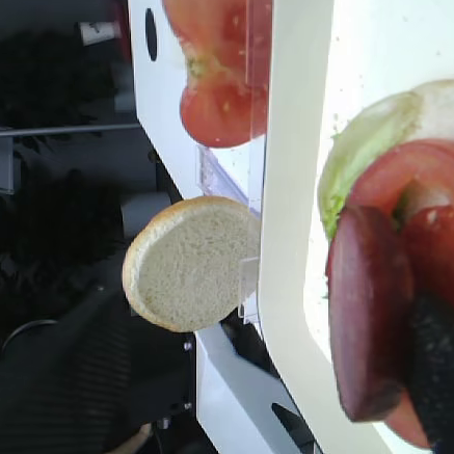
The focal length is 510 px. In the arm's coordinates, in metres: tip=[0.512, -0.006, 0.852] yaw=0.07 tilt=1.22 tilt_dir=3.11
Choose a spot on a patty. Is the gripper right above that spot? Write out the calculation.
Patty: pixel (367, 318)
Spot straight below the gripper: (350, 312)
Gap right in the picture ≈ 0.009 m
Gap up in the picture ≈ 0.003 m
Picture right, in the arm's axes = (cos(yaw), sin(yaw)) = (cos(0.07), sin(0.07)) = (0.998, 0.070)
Picture up, in the arm's axes = (-sin(yaw), cos(yaw)) = (-0.070, 0.998)
Move = gap right · picture right + gap up · picture up = 0.009 · (0.998, 0.070) + 0.003 · (-0.070, 0.998) = (0.009, 0.004) m
New position = tip + move = (0.512, -0.006) + (0.009, 0.004) = (0.521, -0.002) m
Distance to move = √(0.009² + 0.004²) = 0.010 m
Lined up (within 0.02 m)? 0.010 < 0.02, so yes
